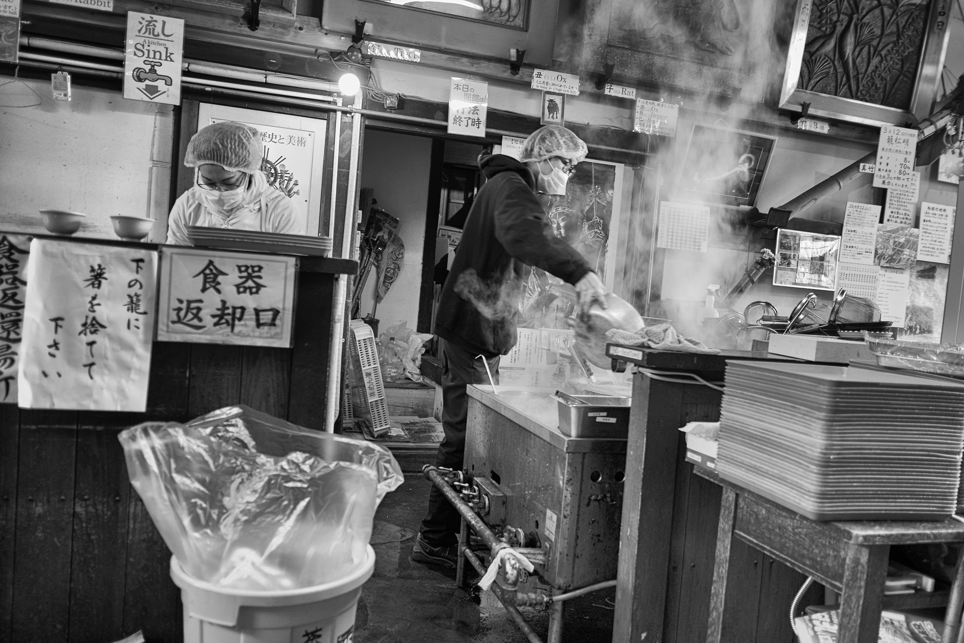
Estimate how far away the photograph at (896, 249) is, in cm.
468.5
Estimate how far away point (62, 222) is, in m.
2.086
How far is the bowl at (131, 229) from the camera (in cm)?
176.0
